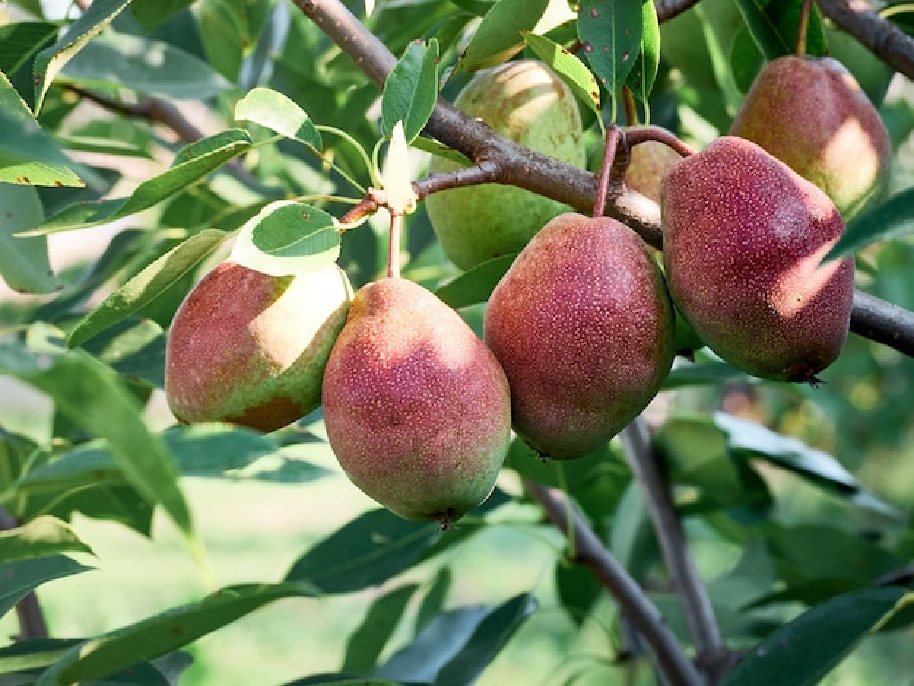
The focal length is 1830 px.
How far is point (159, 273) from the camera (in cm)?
63.2
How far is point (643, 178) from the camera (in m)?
0.75
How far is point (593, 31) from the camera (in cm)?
66.9
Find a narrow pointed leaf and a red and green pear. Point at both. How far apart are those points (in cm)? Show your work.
Narrow pointed leaf: pixel (154, 187), depth ≈ 61.9 cm
Red and green pear: pixel (580, 333), depth ≈ 61.4 cm
Gap across the image ≈ 15.2 cm
Depth gap = 61.9 - 61.4 = 0.5 cm
Straight-line distance = sqrt(gap across the image^2 + depth gap^2) = sqrt(15.2^2 + 0.5^2) = 15.2 cm
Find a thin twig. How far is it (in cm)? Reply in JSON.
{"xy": [676, 549], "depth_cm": 97.3}
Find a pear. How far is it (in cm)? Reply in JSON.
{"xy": [416, 403], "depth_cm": 60.1}
